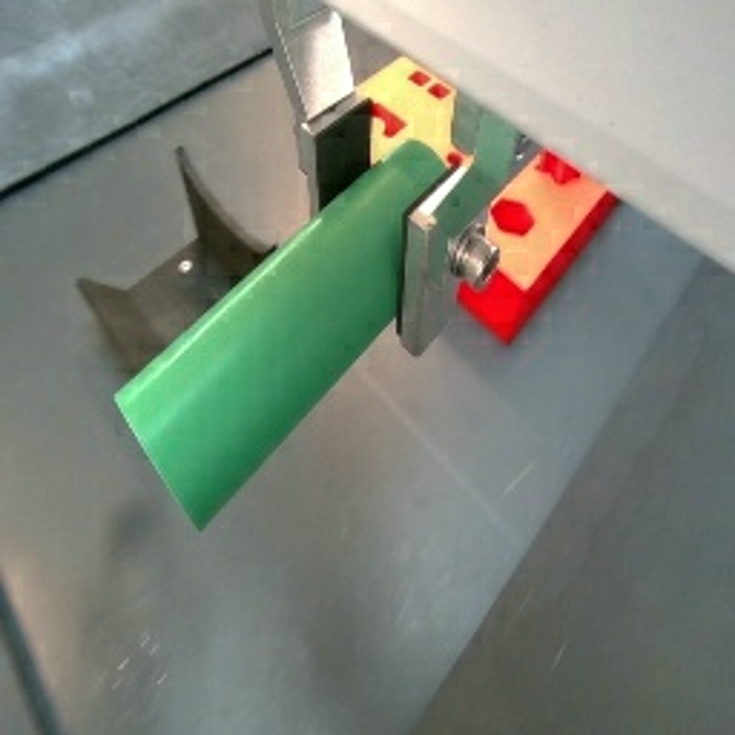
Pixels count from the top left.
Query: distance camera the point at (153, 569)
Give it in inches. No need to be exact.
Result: Around 11 inches.
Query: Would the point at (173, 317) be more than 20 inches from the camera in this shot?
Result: No.
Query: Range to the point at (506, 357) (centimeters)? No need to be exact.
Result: 35 centimeters, roughly.
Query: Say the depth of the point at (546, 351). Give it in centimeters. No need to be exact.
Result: That's 36 centimeters.
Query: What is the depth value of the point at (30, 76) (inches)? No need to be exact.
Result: Maybe 17 inches.
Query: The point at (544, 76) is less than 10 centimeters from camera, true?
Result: Yes.
